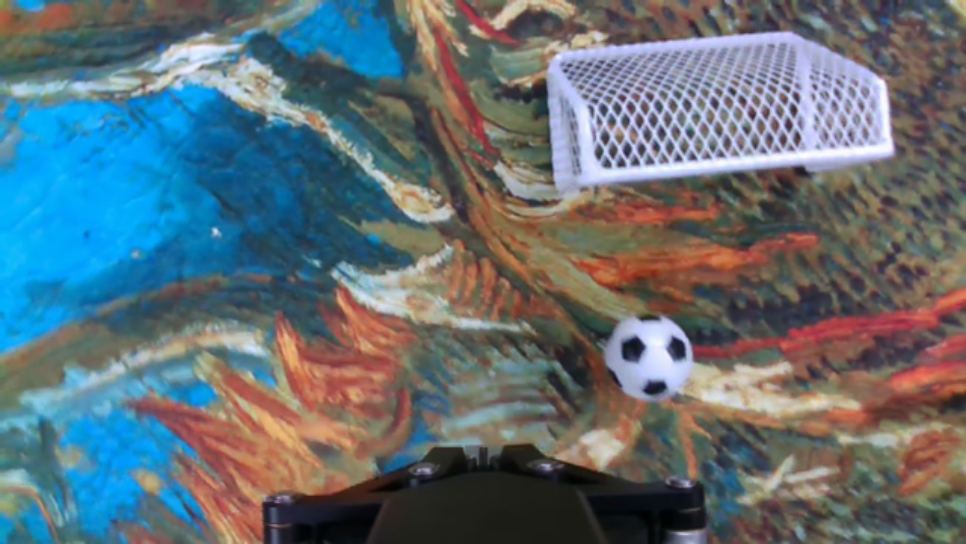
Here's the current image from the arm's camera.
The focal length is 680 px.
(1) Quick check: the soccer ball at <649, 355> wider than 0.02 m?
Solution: yes
